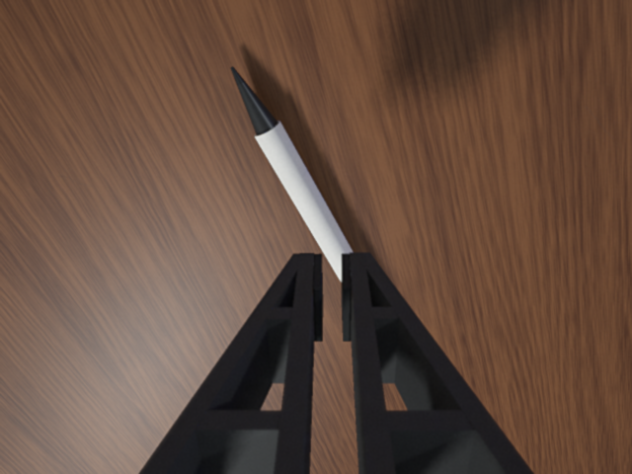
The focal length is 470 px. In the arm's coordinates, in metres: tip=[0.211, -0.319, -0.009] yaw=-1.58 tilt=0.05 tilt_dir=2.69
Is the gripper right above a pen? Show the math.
Pen: at (294, 176)
Spot straight below the gripper: (333, 207)
Gap right in the image: about -0.010 m
Gap up in the image: about 0.014 m
Image right, in the arm's axes = (cos(yaw), sin(yaw)) = (cos(-1.58), sin(-1.58)) = (-0.009, -1.000)
Image up, in the arm's axes = (-sin(yaw), cos(yaw)) = (1.000, -0.009)
Move = gap right * image right + gap up * image up = -0.010 * (-0.009, -1.000) + 0.014 * (1.000, -0.009) = (0.014, 0.010) m
Target = tip + move = (0.211, -0.319) + (0.014, 0.010) = (0.225, -0.309) m
Distance to move = sqrt(0.014^2 + 0.010^2) = 0.017 m
Lined up (within 0.02 m)? 0.017 < 0.02, so yes
